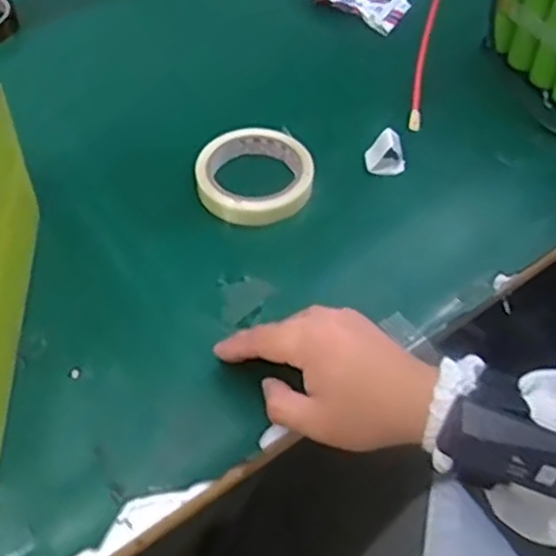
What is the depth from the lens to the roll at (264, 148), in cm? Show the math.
Edge pixels: (193, 176), (314, 176)
Real size across the line of sight ≈ 11.0 cm
Apparent size = 314 - 193 = 121 px
Focal length ≈ 740 px
Distance = focal length × real size / apparent size = 740 × 11.0 / 121 = 67.3 cm
